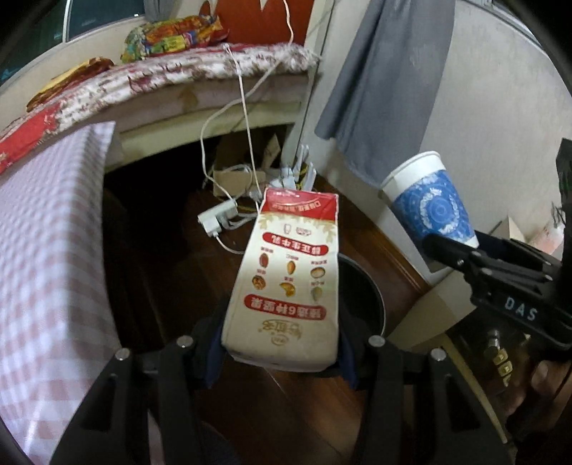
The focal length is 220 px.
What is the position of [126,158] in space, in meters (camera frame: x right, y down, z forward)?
(-0.425, -0.234, 0.462)

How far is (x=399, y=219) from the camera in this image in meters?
0.163

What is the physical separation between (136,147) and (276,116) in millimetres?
485

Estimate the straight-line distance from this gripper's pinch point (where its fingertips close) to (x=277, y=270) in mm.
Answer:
31

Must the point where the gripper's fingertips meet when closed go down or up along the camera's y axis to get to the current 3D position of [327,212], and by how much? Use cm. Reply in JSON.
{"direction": "up", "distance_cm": 5.4}

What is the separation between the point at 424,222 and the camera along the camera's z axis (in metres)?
0.137

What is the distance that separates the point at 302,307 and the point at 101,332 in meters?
0.169

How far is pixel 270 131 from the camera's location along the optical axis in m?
0.861

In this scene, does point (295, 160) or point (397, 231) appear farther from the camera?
point (295, 160)

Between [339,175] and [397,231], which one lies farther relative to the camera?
[339,175]

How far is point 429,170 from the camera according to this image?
131 mm

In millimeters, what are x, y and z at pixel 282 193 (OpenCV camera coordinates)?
(2, -33, 143)

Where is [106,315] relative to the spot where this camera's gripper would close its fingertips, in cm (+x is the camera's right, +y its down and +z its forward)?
(-16.1, 3.2, 1.7)

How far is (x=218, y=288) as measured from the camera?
0.589 meters

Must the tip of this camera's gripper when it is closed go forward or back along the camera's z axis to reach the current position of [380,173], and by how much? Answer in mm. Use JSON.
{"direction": "forward", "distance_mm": 313}

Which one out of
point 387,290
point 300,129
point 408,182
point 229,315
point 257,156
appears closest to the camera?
point 229,315

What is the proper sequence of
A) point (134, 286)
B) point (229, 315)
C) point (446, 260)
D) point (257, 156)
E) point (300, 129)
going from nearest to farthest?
point (229, 315) < point (446, 260) < point (134, 286) < point (300, 129) < point (257, 156)

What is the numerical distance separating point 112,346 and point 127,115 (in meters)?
0.522

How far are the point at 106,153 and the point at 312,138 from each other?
73.5 cm

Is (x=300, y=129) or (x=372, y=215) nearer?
(x=372, y=215)

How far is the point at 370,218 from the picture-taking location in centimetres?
75.0

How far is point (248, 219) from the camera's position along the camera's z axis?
754 mm

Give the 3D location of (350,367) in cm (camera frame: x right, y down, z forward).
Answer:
(2.6, 4.7, 7.0)

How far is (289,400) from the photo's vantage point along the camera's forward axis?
1.425 feet

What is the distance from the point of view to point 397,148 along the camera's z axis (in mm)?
389

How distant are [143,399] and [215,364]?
0.034m

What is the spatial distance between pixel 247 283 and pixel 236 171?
70.9 centimetres
